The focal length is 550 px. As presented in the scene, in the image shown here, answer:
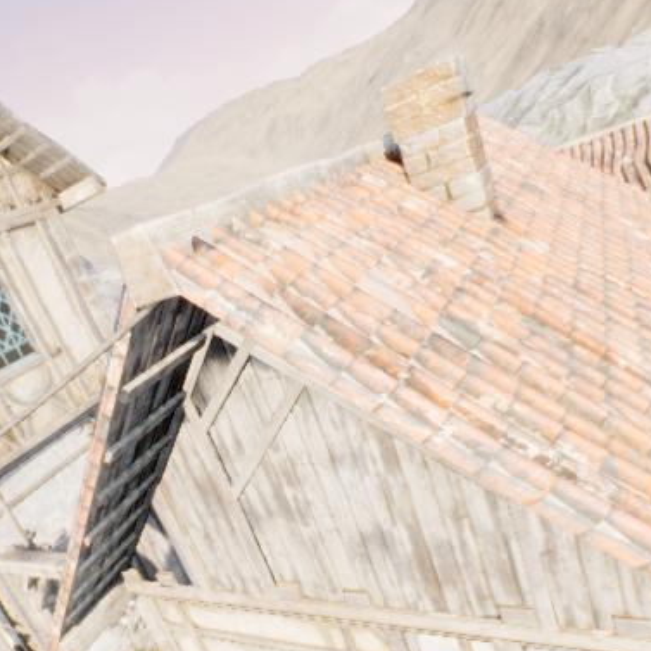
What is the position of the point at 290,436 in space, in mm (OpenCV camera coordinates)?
(-236, 728, 3531)

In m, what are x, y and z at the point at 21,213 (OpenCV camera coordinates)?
(-4.58, -1.67, 7.98)

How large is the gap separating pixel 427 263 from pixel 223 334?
4.18 ft

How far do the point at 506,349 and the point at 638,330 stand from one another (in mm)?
1470

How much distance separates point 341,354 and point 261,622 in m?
3.47

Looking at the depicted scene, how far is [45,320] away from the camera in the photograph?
7847 millimetres

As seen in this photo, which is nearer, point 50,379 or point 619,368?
point 619,368

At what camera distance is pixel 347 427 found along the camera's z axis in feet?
10.9

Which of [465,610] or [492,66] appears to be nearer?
[465,610]

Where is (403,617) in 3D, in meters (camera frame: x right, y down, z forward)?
(0.52, 2.01, 3.68)

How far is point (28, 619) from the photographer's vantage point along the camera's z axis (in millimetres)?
6820

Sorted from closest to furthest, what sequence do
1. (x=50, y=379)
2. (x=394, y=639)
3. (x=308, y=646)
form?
(x=394, y=639) → (x=308, y=646) → (x=50, y=379)

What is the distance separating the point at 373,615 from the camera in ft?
12.4

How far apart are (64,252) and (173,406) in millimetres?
6052

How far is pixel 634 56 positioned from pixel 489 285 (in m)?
26.7

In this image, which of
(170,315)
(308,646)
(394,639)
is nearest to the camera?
(170,315)

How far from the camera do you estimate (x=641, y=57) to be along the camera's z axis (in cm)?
2461

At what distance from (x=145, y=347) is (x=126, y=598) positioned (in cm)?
349

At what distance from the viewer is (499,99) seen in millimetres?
27213

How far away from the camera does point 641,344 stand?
3.75 meters

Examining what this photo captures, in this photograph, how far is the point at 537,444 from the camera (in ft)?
7.48

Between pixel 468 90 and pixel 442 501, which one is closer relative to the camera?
pixel 442 501

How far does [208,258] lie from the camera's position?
2.48 metres
